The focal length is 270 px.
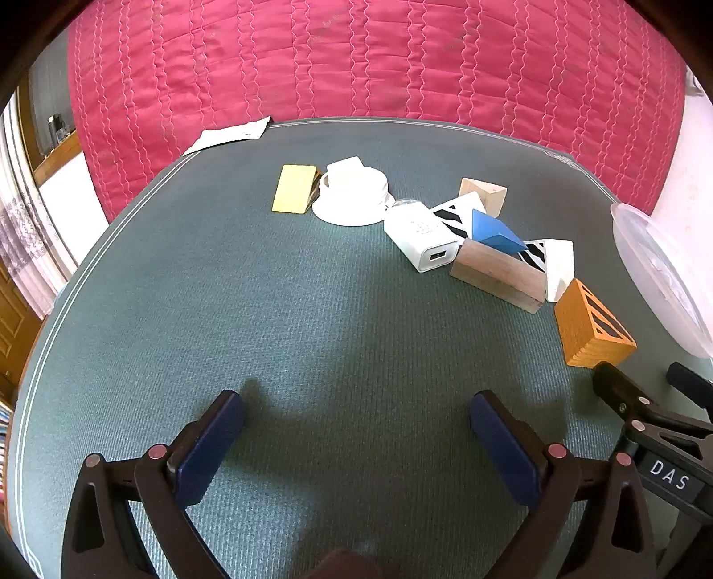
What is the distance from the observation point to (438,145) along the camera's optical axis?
315 millimetres

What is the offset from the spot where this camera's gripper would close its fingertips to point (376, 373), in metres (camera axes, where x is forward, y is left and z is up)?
(-0.008, -0.008, 0.007)

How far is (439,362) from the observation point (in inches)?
4.94

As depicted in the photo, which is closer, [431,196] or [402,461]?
[402,461]

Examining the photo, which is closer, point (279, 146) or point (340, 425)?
point (340, 425)

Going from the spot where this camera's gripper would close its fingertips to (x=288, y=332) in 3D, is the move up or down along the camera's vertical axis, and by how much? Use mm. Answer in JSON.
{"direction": "up", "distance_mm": 25}

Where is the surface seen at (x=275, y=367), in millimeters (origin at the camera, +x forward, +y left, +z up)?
(124, 39, -25)

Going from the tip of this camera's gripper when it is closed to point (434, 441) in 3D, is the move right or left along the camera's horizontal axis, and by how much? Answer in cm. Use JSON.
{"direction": "right", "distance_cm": 3.2}

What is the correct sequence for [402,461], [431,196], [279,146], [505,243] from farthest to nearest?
[279,146] > [431,196] > [505,243] > [402,461]

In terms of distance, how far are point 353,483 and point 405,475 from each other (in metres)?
0.021

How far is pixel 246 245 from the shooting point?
180mm

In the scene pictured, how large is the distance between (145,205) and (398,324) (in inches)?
12.97

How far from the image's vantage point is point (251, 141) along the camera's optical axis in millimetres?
342

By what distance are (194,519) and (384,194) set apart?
22.9 cm

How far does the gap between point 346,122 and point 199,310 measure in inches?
15.77

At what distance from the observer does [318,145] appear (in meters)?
0.306

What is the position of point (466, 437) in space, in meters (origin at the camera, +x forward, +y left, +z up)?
(0.103, -0.046, -0.053)

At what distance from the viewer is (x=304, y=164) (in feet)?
0.876

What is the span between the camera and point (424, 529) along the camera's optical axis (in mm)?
80

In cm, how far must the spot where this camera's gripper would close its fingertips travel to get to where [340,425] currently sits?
2.7

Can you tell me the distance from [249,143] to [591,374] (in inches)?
18.78

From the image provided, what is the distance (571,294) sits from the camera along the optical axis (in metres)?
0.125

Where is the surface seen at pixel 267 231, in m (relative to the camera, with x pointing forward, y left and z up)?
(0.188, 0.067, 0.060)

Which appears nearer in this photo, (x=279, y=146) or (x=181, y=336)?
(x=181, y=336)

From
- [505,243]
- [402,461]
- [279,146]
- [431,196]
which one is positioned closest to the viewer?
[402,461]

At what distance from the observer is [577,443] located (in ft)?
0.306

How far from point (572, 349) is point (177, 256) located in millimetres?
272
